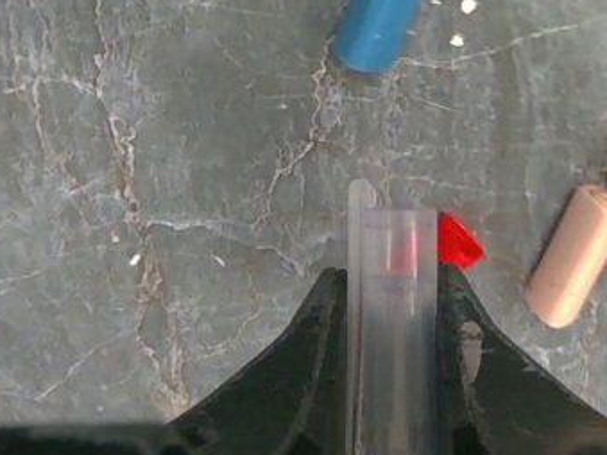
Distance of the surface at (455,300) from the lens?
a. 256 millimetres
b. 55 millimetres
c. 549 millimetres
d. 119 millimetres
d

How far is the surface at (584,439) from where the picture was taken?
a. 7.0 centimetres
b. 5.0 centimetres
a

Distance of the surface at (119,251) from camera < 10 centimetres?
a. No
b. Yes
a

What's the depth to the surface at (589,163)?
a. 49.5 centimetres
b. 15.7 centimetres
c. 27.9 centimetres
b

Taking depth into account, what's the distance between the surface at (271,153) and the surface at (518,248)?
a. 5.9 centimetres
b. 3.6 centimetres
a

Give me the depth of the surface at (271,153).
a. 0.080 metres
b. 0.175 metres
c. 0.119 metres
b

